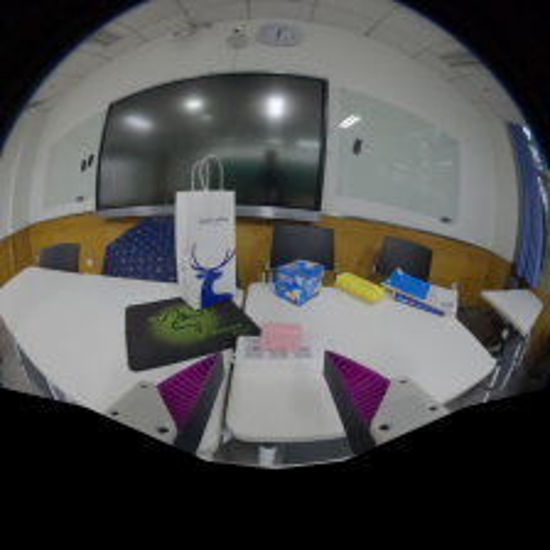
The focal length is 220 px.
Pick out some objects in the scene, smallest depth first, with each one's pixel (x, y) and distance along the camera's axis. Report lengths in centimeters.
1. pink block: [276, 337], 33.7 cm
2. black green mouse pad: [158, 335], 39.8 cm
3. white paper bag: [205, 224], 46.1 cm
4. blue cardboard box: [295, 283], 56.6 cm
5. yellow box: [349, 283], 66.0 cm
6. blue curtain: [146, 251], 100.0 cm
7. large black screen: [266, 131], 121.8 cm
8. black chair: [413, 259], 133.3 cm
9. glass whiteboard: [386, 153], 136.8 cm
10. black chair: [315, 244], 138.9 cm

